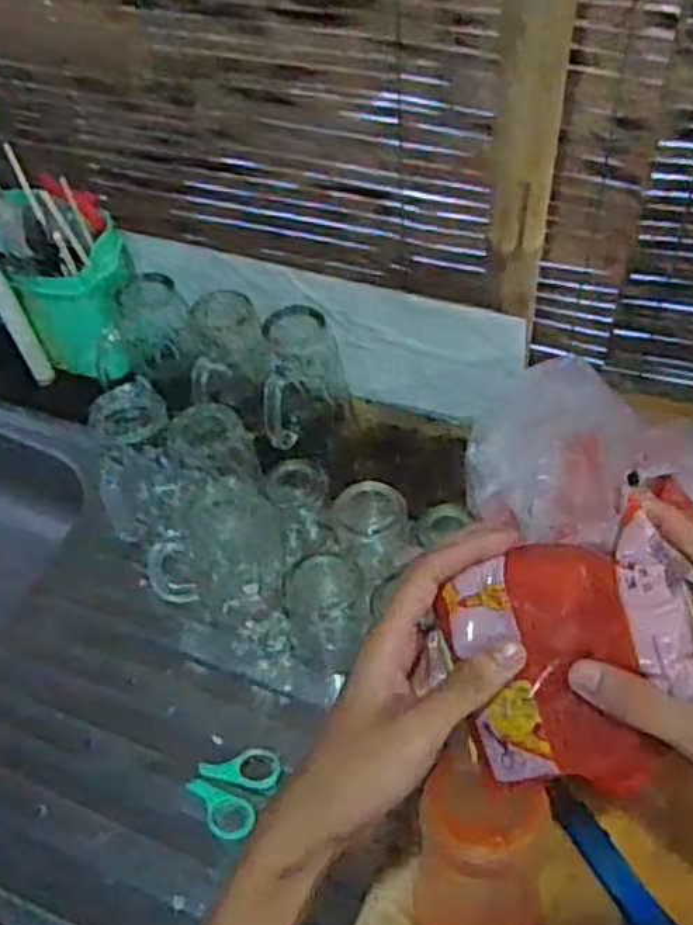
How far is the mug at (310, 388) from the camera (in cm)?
79.5
